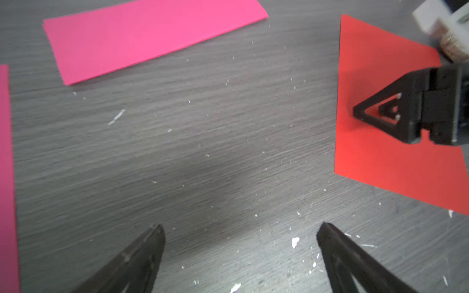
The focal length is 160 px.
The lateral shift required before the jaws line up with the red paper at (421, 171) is 25.9 centimeters right.
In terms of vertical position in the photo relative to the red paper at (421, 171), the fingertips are further down.
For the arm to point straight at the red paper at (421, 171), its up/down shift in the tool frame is 5.2 centimeters down.
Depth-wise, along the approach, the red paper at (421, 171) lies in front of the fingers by 12.5 centimeters.
